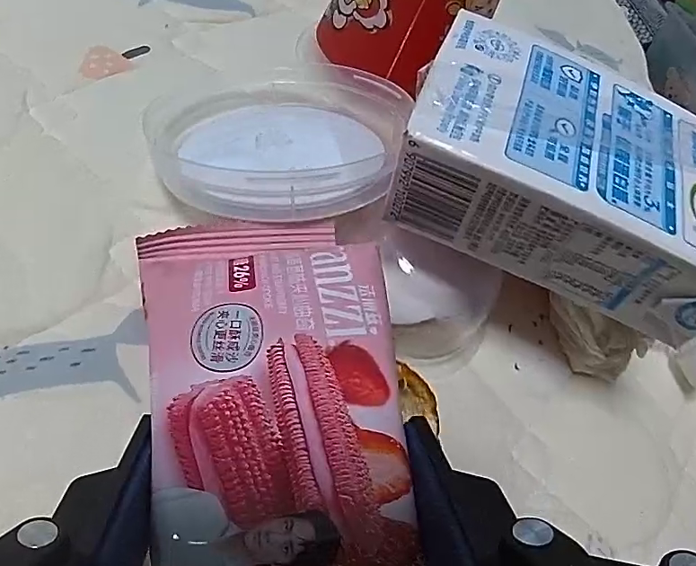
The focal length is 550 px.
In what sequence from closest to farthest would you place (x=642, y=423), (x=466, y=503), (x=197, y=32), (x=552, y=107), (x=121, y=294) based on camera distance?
(x=466, y=503), (x=552, y=107), (x=121, y=294), (x=642, y=423), (x=197, y=32)

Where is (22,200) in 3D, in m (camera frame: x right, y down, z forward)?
(-0.111, -0.029, 0.166)

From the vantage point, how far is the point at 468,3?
0.20m

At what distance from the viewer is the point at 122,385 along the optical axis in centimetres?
14.7

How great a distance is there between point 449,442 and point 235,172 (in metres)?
0.12

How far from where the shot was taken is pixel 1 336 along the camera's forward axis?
141mm

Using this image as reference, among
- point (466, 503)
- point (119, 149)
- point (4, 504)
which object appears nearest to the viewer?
point (466, 503)

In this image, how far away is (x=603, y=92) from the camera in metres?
0.15

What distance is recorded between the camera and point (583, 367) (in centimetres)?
20.3

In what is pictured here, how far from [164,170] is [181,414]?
0.388 feet

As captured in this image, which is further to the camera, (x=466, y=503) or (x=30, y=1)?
(x=30, y=1)

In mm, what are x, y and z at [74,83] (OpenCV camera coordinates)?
(-112, -85, 200)

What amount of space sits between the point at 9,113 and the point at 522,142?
0.19 m

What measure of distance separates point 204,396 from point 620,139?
5.04 inches

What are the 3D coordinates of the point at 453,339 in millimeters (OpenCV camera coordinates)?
(36, 19, 184)

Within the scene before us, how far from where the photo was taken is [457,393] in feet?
0.61

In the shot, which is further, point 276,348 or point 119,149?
point 119,149

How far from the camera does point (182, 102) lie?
0.21 metres

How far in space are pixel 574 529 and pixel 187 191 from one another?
0.18 m

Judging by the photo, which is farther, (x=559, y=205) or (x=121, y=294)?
(x=121, y=294)

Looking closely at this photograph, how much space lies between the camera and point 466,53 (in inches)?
5.77

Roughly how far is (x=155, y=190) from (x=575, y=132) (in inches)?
5.46

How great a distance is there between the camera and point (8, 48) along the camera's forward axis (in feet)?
0.66
